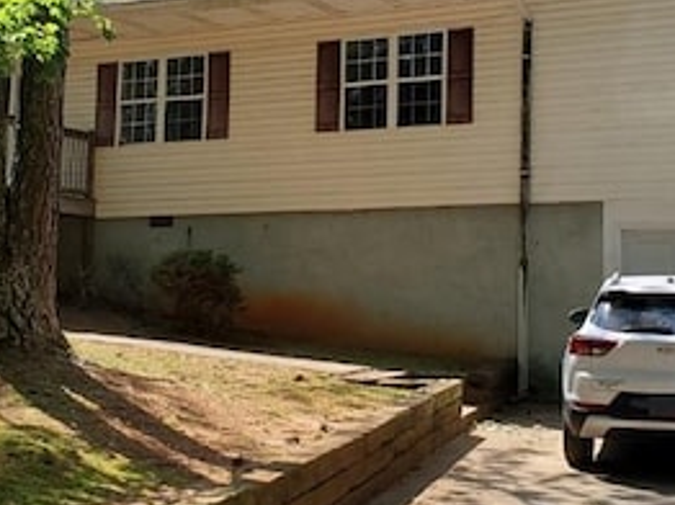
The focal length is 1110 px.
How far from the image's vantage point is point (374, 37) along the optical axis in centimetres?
1553

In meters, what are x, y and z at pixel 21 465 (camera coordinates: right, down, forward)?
(-1.68, 1.13, 6.15)

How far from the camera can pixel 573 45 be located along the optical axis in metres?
14.0

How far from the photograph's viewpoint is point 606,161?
1377 centimetres

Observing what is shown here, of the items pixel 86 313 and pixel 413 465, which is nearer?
pixel 413 465

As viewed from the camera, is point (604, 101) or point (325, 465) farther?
point (604, 101)

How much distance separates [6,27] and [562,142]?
899 centimetres

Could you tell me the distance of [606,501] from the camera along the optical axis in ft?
26.6

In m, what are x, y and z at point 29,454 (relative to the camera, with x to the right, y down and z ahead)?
(-1.71, 1.12, 6.38)

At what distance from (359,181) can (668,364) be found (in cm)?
753

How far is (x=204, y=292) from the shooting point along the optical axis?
15.4m

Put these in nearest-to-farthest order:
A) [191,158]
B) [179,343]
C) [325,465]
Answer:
[325,465] → [179,343] → [191,158]

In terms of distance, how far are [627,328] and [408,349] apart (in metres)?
6.32

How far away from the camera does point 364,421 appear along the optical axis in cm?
857

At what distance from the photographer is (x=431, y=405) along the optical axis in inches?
398

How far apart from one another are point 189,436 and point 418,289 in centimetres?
778

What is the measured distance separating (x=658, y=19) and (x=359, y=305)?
5.47 m

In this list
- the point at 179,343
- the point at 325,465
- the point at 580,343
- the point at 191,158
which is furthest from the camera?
the point at 191,158

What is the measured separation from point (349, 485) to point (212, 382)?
90.8 inches

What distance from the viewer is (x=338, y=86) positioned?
15728 millimetres

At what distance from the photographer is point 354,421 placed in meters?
8.54

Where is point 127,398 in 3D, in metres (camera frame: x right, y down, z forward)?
(-1.51, 1.04, 8.21)
